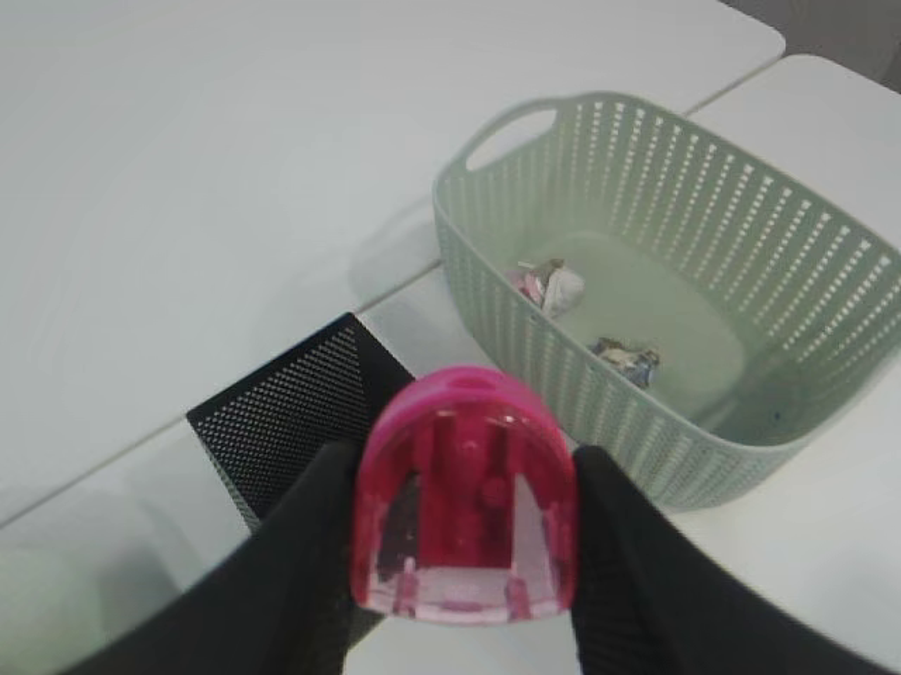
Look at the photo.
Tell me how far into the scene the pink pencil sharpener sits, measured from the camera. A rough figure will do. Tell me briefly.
Approximately 4 inches.

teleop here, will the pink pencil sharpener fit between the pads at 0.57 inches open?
no

